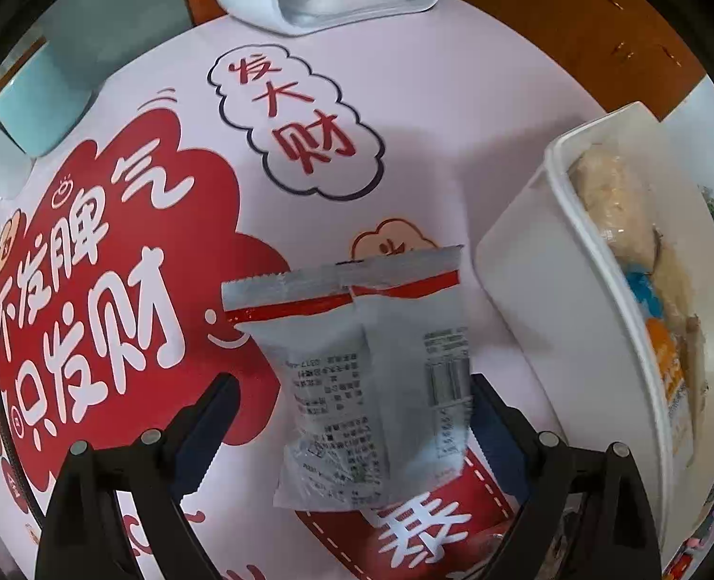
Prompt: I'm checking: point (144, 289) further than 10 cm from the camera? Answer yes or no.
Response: yes

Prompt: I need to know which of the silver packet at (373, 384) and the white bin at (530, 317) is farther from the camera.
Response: I think the white bin.

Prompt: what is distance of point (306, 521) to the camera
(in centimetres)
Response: Around 11.4 cm.

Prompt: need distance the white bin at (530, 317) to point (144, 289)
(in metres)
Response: That's roughly 0.206 m.

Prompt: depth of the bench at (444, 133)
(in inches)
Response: It's roughly 7.1 in from the lens.

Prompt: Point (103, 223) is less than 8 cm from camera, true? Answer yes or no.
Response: no

